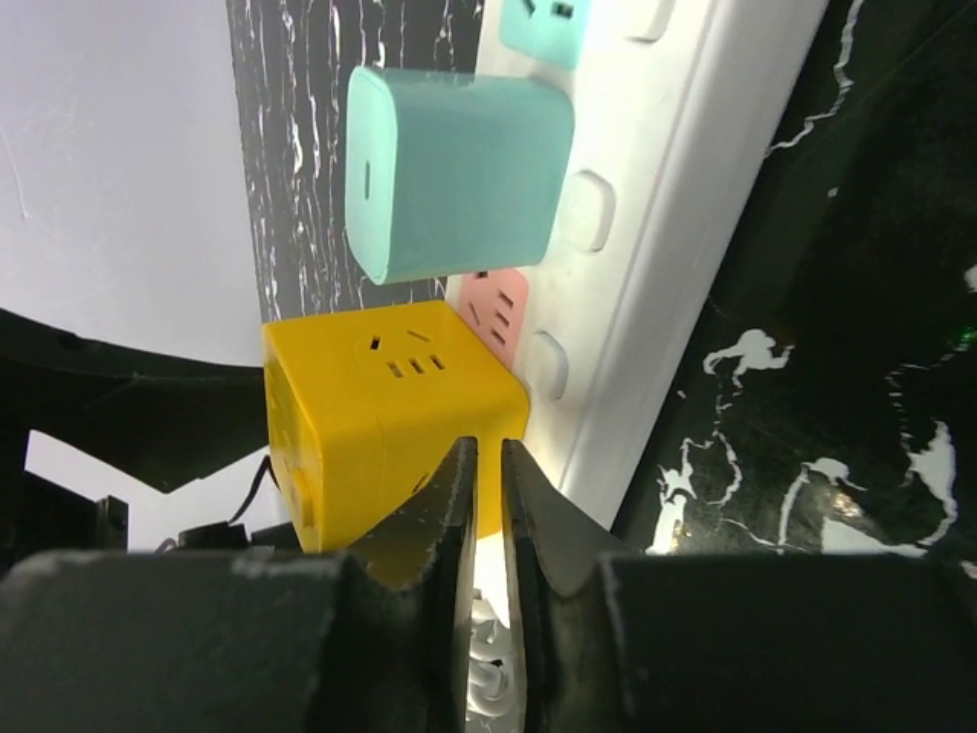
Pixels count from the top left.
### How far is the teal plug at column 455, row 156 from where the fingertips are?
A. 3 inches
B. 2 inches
A.

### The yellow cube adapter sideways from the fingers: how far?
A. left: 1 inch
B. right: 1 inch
A.

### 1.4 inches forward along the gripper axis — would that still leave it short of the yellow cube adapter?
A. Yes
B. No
B.

